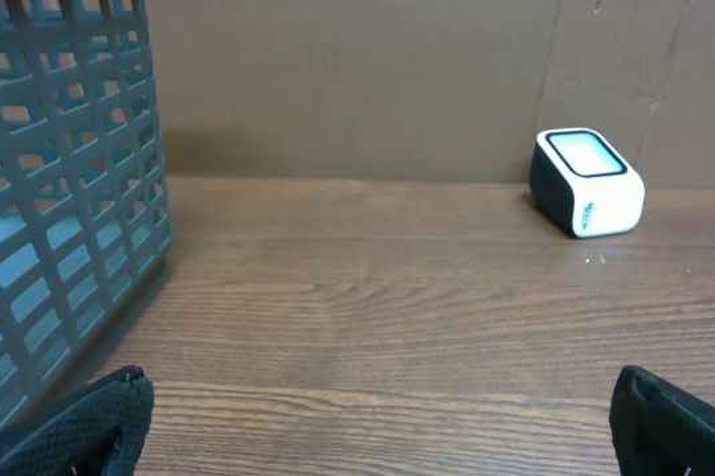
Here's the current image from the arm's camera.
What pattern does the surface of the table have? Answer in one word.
Woodgrain

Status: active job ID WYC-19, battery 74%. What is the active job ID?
The active job ID is WYC-19.

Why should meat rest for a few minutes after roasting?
Resting helps the meat hold on to its juices when it is cut.

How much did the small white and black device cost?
I can't tell its price from the photo.

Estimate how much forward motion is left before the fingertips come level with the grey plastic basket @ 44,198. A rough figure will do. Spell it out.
six inches

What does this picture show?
A wooden surface with a blue-grey plastic basket on the left, a small white and black device at the back right, and dark gripper fingers at the bottom corners.

